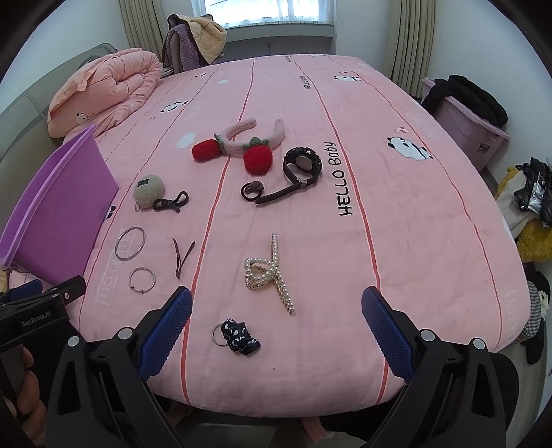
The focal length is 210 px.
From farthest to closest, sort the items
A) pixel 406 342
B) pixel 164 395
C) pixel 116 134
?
pixel 116 134 > pixel 164 395 > pixel 406 342

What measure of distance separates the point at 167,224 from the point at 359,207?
32.1 cm

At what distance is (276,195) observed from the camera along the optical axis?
1.084ft

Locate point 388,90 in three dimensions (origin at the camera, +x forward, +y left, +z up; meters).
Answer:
(0.626, -0.451, 0.592)

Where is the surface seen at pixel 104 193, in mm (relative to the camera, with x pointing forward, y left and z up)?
(356, 396, 94)

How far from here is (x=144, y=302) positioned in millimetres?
254

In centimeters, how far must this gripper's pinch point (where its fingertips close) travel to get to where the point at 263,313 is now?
13.0

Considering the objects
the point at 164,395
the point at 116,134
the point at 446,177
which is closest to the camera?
the point at 164,395

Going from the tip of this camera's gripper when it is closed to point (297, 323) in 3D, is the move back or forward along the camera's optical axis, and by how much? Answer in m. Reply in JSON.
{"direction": "forward", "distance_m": 0.105}

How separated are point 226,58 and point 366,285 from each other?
8.819 ft

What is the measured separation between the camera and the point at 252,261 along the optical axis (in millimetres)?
254

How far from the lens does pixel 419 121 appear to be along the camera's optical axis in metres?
0.477

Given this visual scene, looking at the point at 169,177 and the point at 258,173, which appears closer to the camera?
the point at 258,173

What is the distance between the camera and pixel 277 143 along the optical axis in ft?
1.368

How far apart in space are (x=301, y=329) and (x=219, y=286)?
0.119m

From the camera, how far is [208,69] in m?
1.048

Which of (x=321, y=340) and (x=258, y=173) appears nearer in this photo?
(x=321, y=340)

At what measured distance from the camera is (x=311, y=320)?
9.22 inches

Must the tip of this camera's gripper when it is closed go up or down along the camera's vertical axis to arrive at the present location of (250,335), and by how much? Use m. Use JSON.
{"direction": "down", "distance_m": 0.082}

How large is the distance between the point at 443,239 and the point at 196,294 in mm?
387

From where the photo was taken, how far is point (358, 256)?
10.79 inches

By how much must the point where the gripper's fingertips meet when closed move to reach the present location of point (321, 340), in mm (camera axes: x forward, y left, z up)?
(91, -50, -85)

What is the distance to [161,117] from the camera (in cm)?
63.5

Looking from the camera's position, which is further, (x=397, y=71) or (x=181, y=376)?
(x=397, y=71)

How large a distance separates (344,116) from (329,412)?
618mm

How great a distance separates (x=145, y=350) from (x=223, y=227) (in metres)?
0.264

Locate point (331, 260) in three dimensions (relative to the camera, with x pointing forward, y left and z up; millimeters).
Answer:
(275, -72, -34)
